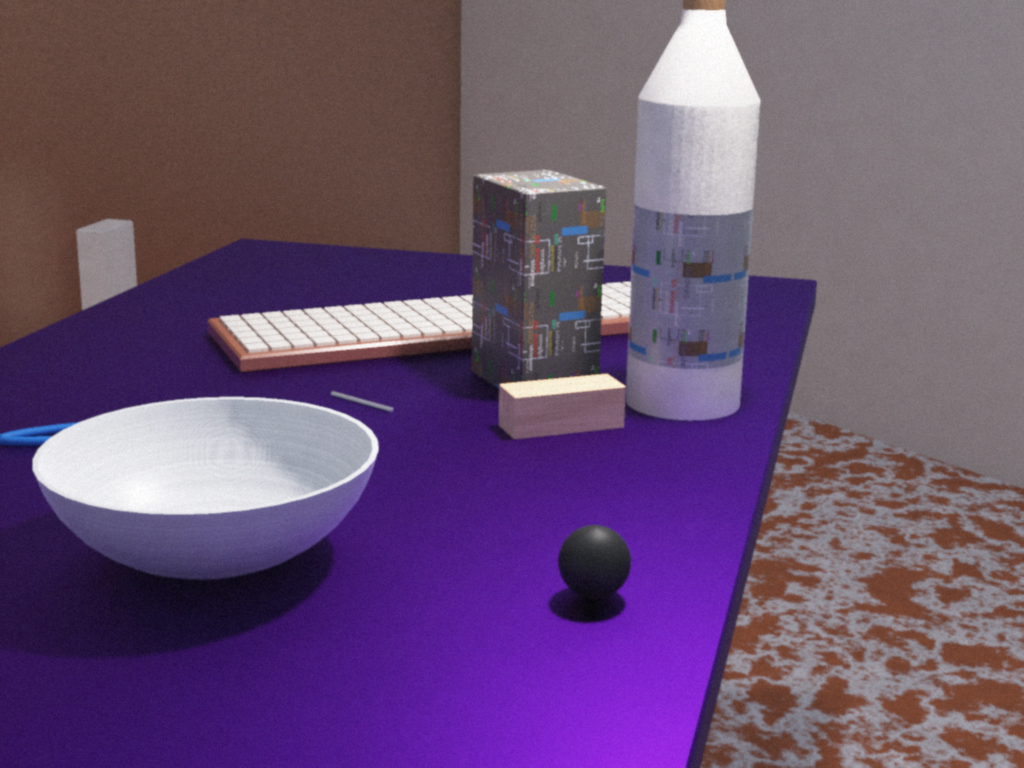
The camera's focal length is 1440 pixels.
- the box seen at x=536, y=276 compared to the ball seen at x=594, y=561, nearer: the ball
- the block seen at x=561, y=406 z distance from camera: 104 cm
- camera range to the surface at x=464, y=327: 126 cm
